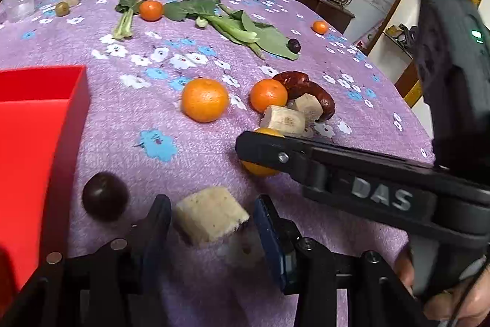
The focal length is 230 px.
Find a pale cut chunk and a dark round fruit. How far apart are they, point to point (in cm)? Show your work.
Pale cut chunk: at (210, 219), depth ≈ 10.7 cm
Dark round fruit: at (104, 197), depth ≈ 10.4 cm
Offset in the image plane ≈ 5.5 cm
Depth offset = 10.7 - 10.4 = 0.3 cm
Total distance = √(offset in the image plane² + depth offset²) = √(5.5² + 0.3²) = 5.5 cm
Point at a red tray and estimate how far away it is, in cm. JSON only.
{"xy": [77, 99], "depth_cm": 12.9}
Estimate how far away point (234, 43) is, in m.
0.279
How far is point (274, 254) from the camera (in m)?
0.078
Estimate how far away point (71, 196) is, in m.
0.115
